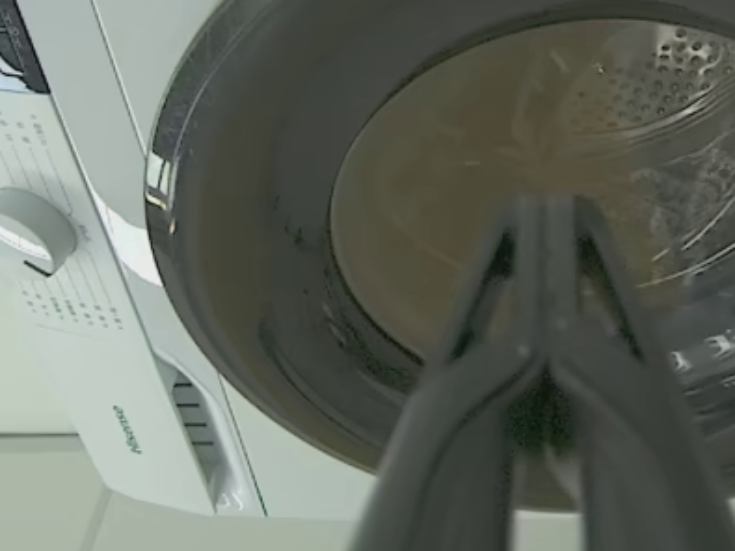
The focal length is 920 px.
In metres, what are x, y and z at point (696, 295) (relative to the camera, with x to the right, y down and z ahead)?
(0.222, 0.014, 0.607)

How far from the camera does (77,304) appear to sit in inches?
24.95

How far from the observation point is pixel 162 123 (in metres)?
0.453

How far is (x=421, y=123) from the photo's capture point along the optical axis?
0.505 metres

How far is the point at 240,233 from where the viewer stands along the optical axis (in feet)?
1.668

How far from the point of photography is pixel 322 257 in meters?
0.546

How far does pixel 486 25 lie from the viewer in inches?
15.92

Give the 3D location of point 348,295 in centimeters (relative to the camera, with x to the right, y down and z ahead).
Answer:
(-1.1, 1.1, 57.5)

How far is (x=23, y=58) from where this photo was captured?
0.499 meters

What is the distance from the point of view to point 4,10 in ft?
1.576

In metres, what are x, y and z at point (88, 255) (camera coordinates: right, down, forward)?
(-0.166, -0.014, 0.597)

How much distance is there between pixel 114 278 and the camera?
0.607 meters
